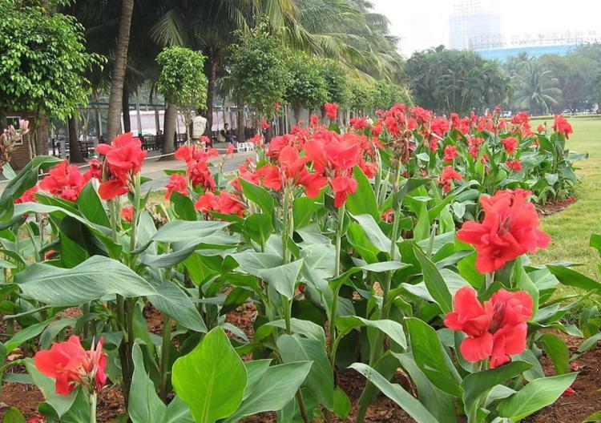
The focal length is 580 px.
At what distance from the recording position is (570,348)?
234 cm

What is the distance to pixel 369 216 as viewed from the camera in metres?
1.80

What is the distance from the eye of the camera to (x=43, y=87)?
31.2ft

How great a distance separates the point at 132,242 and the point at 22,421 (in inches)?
19.6

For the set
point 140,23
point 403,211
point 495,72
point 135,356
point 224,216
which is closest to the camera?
point 135,356

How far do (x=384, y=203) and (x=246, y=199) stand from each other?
83 cm

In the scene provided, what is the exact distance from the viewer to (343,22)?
88.8 ft

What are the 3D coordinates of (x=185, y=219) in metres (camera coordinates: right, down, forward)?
(-0.40, 0.03, 2.02)

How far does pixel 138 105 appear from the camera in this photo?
82.9ft

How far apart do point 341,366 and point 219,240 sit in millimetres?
667

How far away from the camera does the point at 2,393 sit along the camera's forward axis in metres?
2.13

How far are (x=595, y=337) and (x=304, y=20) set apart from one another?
23.0 meters

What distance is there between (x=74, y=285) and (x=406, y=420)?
1132mm

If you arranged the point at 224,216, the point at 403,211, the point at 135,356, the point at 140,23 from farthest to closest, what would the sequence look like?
the point at 140,23 → the point at 403,211 → the point at 224,216 → the point at 135,356

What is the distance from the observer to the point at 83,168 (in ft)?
46.9

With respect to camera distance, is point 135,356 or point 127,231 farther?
point 127,231

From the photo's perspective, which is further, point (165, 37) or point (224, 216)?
point (165, 37)

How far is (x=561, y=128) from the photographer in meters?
6.11

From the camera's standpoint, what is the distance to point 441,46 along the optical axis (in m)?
58.8

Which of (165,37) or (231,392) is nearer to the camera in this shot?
(231,392)

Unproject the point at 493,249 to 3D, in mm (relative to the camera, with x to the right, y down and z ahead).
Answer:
(335, 66, 1017)

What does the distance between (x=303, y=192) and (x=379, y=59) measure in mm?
32798

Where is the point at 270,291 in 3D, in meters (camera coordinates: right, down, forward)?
(-0.09, 0.23, 1.70)
